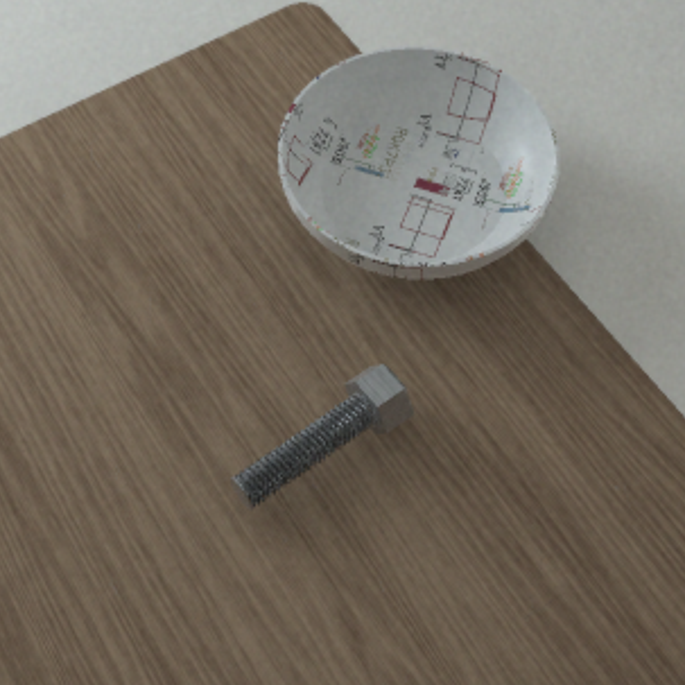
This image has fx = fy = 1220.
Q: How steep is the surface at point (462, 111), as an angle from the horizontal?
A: 36 deg.
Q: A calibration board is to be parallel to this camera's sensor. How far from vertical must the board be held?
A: 60 deg.
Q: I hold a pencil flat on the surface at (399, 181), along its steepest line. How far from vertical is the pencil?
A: 90 deg.
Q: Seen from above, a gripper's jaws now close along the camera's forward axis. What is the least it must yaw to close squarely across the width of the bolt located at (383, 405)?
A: 38 deg.
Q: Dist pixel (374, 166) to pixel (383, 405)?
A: 4in.
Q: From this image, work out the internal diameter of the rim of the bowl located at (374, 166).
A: 4in.
